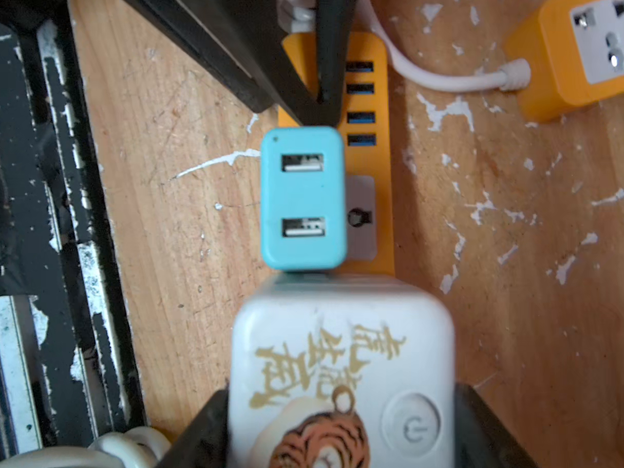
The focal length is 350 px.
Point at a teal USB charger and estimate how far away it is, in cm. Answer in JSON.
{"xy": [304, 199], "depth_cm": 9.8}
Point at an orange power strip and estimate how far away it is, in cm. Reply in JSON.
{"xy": [373, 121], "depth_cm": 16.5}
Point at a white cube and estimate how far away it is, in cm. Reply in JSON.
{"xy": [341, 362], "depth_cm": 7.5}
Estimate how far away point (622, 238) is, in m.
0.193
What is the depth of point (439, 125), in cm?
18.8
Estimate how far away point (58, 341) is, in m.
0.182
